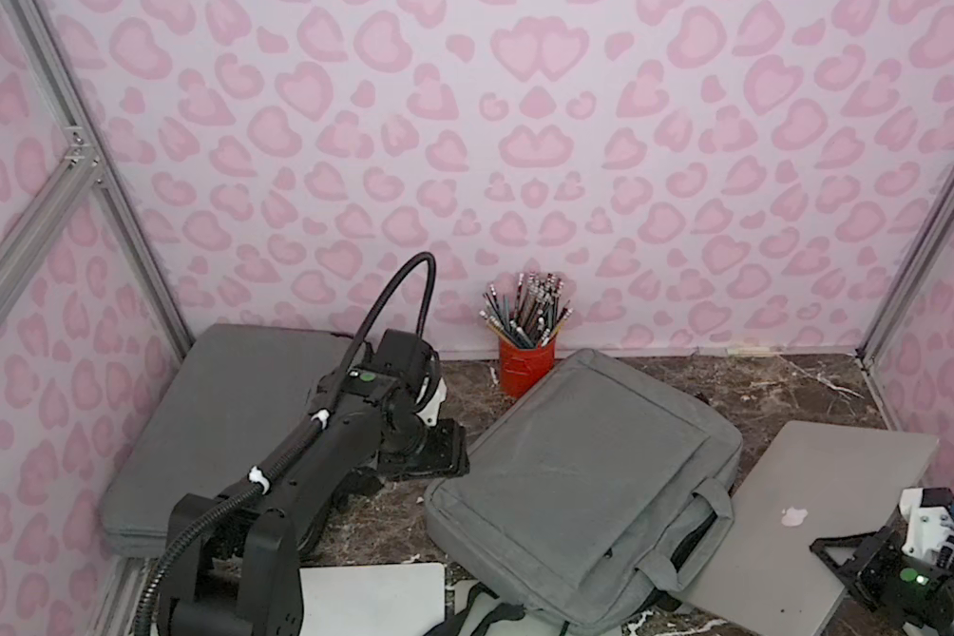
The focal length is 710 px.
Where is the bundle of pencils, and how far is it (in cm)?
(528, 318), 111.3 cm
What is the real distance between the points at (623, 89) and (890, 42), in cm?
32.9
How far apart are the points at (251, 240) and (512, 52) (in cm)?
48.0
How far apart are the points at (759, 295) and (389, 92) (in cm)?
66.8
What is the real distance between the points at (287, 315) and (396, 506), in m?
0.402
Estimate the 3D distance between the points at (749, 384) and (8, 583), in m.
1.081
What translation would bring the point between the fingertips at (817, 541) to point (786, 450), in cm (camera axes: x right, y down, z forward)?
3.6, -9.6, 17.6
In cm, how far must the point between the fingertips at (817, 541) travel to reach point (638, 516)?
22.6
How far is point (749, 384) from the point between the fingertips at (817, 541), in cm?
42.5
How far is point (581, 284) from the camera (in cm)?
116.7
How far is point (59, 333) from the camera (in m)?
0.928
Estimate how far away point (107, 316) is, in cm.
103.7
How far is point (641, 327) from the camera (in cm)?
124.1
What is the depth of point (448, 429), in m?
0.859
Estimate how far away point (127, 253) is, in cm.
106.7
